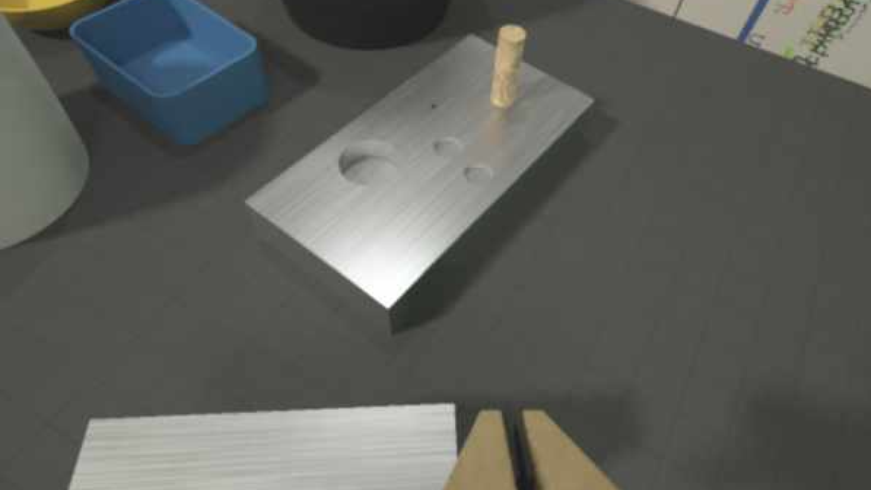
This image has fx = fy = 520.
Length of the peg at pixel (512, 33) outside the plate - 4.3cm
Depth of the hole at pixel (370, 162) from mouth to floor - 1.1cm
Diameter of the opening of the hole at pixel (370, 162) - 3.4cm
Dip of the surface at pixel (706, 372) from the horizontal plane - 0°
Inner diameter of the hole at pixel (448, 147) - 1.6cm
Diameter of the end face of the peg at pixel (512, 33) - 1.4cm
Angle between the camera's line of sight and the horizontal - 55°
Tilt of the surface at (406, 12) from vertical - 11°
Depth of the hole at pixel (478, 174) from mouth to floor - 0.3cm
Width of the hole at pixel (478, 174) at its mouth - 1.6cm
